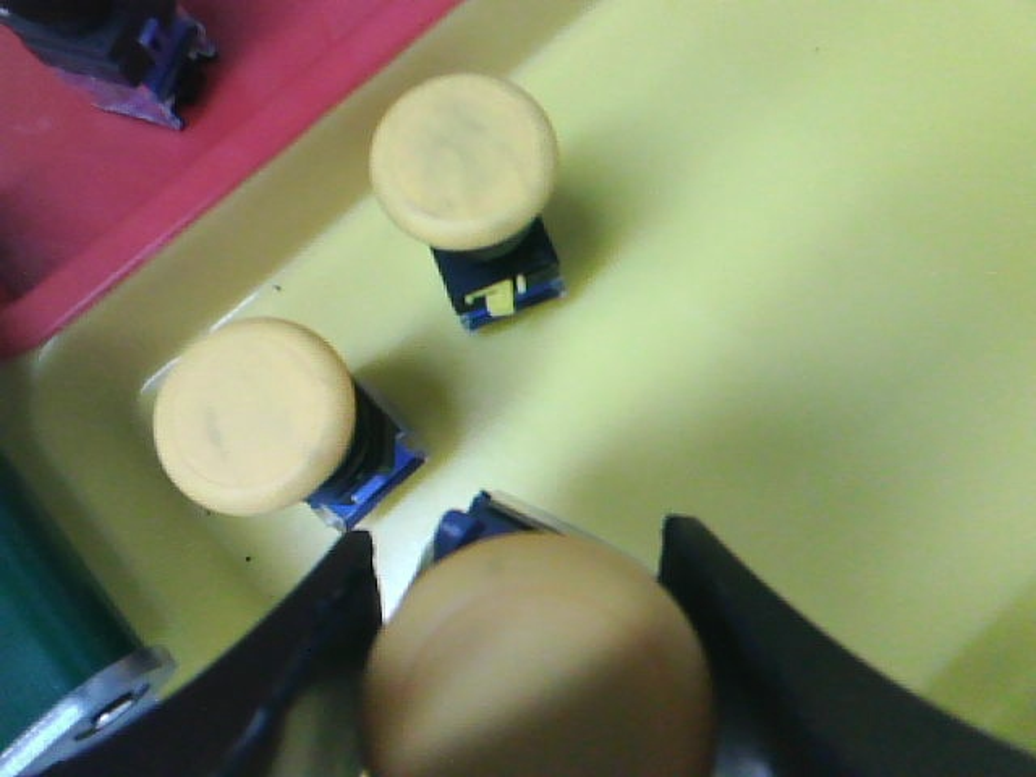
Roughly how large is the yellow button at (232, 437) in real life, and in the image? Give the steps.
Physical span ≈ 3.8 cm
Opposite edges: (181, 489), (327, 343)
Span in the image = sqrt((327 - 181)^2 + (489 - 343)^2) = 206 px
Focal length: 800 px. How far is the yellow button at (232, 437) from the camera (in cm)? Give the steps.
Distance = focal length * physical span / span in the image = 800 * 3.8 / 206 = 14.8 cm
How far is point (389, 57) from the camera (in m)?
0.220
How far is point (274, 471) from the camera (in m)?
0.150
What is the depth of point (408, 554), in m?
0.219
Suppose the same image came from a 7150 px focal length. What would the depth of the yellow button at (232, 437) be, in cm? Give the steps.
Distance = focal length * physical span / span in the image = 7150 * 3.8 / 206 = 131.9 cm
